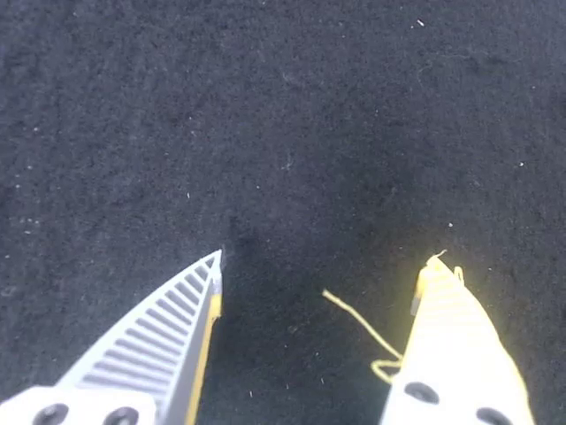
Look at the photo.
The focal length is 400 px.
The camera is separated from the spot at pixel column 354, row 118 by 7.0in.
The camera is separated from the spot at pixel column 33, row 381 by 5.1in.
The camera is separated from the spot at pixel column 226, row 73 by 6.5in.
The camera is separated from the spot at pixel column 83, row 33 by 6.0in.
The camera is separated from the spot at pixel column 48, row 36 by 5.9in.
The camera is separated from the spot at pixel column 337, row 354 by 6.2in.
